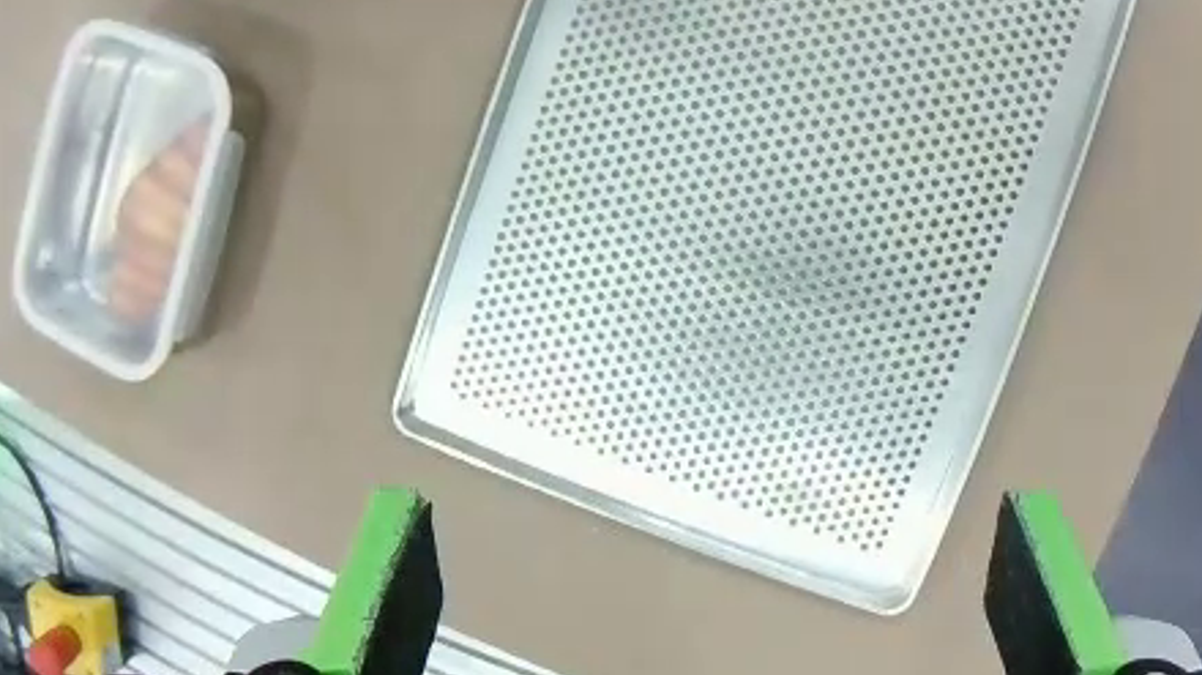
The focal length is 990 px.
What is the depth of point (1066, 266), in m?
0.508
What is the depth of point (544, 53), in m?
0.526
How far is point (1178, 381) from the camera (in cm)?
137.4
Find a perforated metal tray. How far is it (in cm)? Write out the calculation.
Location: (782, 170)
Opposite edges: (501, 77), (1043, 274)
Apparent span = sqrt((1043 - 501)^2 + (274 - 77)^2) = 577 px
Actual span: about 31.0 cm
Depth = focal length * actual span / apparent span = 990 * 31.0 / 577 = 53.2 cm
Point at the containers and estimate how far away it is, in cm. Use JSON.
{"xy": [127, 198], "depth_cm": 51.1}
